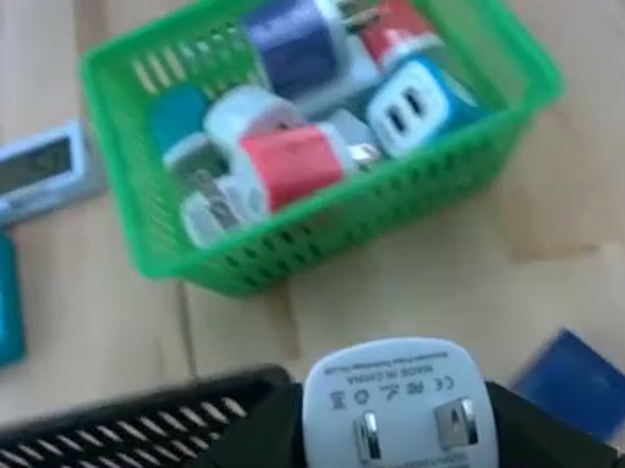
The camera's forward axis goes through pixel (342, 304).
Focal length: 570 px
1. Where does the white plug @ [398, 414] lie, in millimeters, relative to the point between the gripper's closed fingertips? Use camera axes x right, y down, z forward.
(-2, -2, -22)
